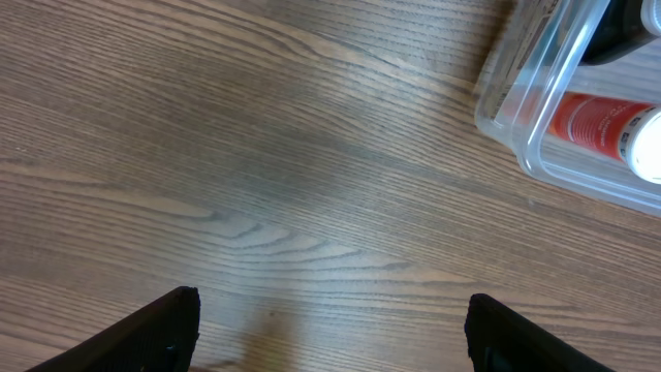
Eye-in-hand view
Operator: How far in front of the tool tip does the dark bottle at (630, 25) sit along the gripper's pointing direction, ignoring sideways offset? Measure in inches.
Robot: In the pointing direction, the distance still to close between the jaws and the dark bottle at (630, 25) is 4.5 in.
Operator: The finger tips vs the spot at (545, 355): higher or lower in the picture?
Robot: In the picture, the finger tips appear higher than the spot at (545, 355).
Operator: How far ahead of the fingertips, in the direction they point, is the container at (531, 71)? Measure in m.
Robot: Depth-wise, along the approach, the container at (531, 71) lies in front of the fingers by 0.129 m.
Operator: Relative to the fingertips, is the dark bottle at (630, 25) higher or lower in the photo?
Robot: The dark bottle at (630, 25) is higher in the photo.
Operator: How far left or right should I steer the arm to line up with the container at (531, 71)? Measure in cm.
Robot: The left/right gap between the gripper fingers and the container at (531, 71) measures 11.4 cm to the right.
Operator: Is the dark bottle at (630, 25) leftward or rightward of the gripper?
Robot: With the gripper as reference, the dark bottle at (630, 25) sits to the right.
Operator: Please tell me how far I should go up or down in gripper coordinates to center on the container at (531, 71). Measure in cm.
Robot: The up/down move of the end effector in its own frame that lines it up with the container at (531, 71) is 4.8 cm up.
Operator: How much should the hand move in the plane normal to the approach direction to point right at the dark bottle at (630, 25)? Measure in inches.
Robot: The sideways and vertical offset from the gripper's axis to the dark bottle at (630, 25) is 5.9 in to the right and 2.8 in up.
